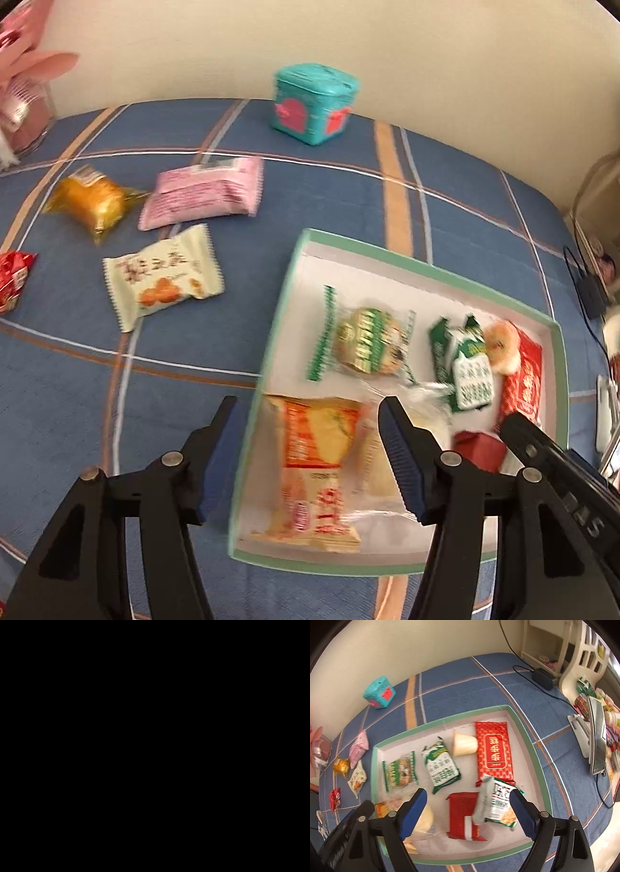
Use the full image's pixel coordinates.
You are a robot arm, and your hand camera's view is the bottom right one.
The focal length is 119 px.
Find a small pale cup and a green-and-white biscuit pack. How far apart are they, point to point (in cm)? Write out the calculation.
Small pale cup: pixel (465, 745), depth: about 17.2 cm
Green-and-white biscuit pack: pixel (443, 764), depth: about 16.9 cm
Difference in the image plane: about 4.2 cm
Depth difference = 17.2 - 16.9 = 0.3 cm
Straight-line distance = sqrt(difference in the image plane^2 + depth difference^2) = sqrt(4.2^2 + 0.3^2) = 4.2 cm
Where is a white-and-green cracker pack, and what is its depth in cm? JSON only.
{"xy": [497, 804], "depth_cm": 12.6}
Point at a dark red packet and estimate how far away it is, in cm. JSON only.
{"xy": [463, 814], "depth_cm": 14.3}
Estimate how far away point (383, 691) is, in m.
0.247
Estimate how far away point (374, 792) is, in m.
0.171
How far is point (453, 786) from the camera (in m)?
0.182
